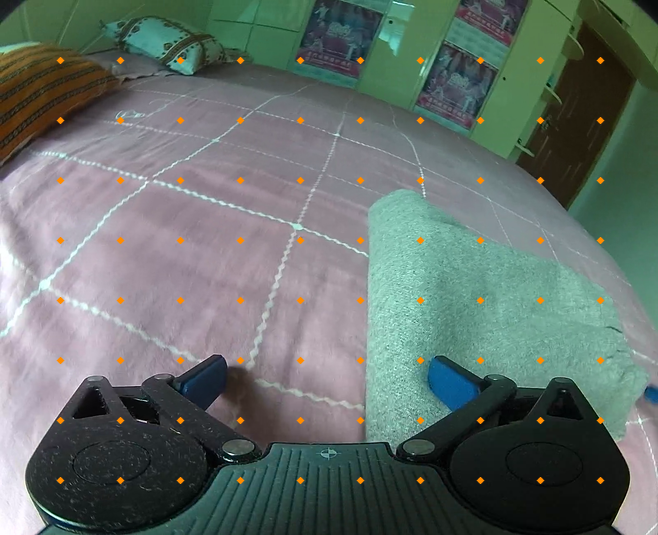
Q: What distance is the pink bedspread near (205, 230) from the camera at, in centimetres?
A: 20.9
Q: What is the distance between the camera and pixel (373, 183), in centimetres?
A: 36.6
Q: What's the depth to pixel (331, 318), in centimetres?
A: 18.9
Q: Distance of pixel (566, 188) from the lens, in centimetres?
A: 208.0
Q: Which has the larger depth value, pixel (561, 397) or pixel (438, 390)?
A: pixel (438, 390)
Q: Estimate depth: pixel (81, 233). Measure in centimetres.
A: 16.5
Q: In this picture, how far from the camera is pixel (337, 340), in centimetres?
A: 17.7
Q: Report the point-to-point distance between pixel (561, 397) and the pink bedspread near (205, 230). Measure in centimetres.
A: 22.6
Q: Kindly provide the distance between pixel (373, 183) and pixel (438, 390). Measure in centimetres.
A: 29.4
